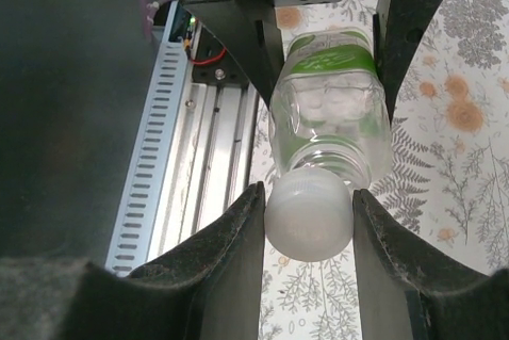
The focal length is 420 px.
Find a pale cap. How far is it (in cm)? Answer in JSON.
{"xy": [309, 217], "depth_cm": 13.9}
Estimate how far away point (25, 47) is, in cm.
52.5
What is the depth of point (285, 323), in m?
0.408
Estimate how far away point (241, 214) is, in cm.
11.3
